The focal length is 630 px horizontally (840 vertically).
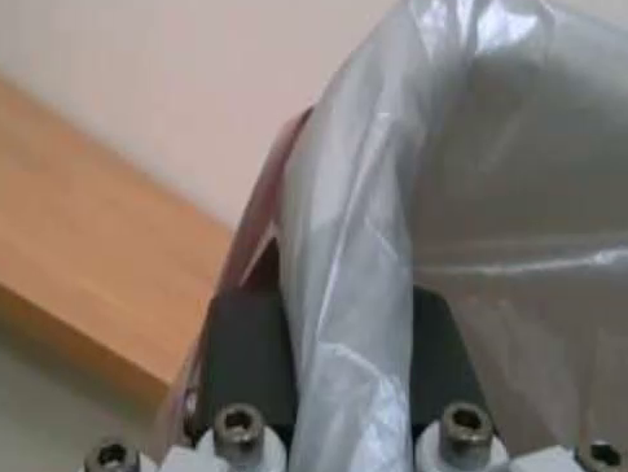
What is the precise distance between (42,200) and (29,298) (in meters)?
0.124

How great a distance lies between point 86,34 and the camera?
0.585 meters

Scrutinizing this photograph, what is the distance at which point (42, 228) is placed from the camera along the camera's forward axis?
35.4 centimetres

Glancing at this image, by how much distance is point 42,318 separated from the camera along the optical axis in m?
0.283

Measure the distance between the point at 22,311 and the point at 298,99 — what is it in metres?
0.401

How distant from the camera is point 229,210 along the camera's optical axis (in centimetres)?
64.8

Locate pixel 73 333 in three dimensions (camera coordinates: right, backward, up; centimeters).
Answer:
(-11.4, -28.7, -3.5)

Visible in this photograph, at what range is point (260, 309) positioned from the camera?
126 millimetres

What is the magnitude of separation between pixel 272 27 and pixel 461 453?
21.92 inches

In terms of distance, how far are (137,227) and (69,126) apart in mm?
167

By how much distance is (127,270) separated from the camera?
387mm

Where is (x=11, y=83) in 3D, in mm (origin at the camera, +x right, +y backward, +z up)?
(-285, -573, 107)

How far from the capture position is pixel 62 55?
0.584 meters

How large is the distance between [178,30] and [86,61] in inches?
3.56

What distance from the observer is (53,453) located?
313 millimetres

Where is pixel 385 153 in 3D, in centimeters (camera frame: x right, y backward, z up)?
(1.4, -12.6, 1.2)

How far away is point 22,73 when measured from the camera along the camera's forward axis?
0.579 metres
